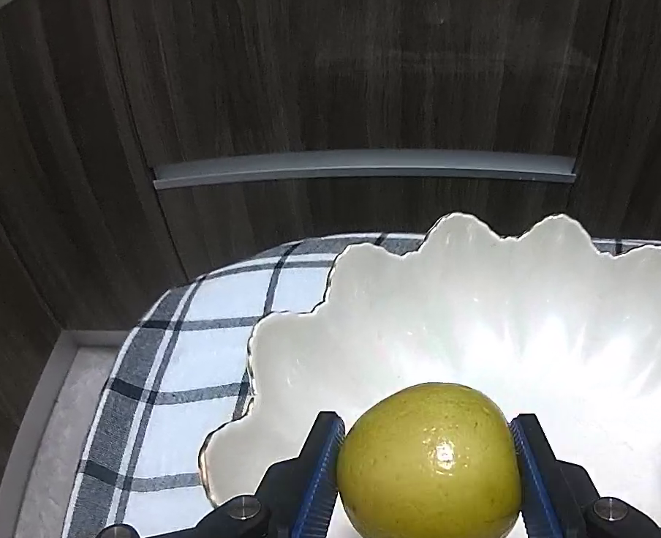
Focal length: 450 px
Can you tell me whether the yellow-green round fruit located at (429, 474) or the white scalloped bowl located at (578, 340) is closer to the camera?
The yellow-green round fruit
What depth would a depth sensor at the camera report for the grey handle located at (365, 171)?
Approximately 56.6 centimeters
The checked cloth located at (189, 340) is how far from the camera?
Approximately 28.2 centimeters
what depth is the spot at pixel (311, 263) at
Approximately 32.7 centimeters
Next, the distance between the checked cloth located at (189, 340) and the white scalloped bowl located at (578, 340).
Approximately 24.1 centimeters
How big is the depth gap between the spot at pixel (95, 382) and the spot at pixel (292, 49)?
Approximately 40.5 centimeters
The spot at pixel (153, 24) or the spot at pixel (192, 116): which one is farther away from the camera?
The spot at pixel (192, 116)
